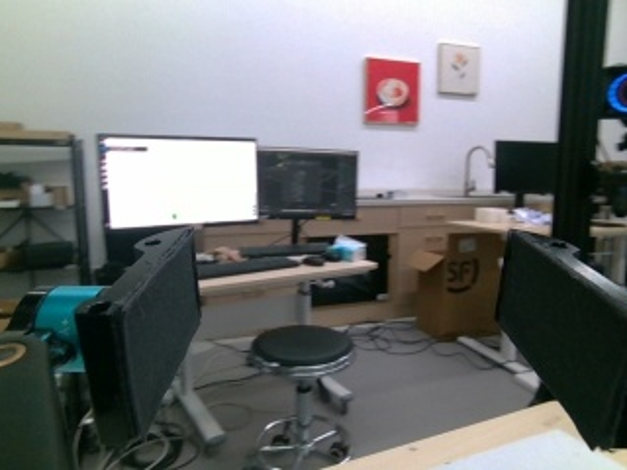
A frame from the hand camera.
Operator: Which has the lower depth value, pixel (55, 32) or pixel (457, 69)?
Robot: pixel (55, 32)
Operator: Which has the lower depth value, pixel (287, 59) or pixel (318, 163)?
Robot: pixel (318, 163)
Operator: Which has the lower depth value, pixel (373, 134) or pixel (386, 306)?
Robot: pixel (386, 306)
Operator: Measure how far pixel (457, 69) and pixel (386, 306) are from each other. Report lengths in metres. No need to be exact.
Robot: 2.1
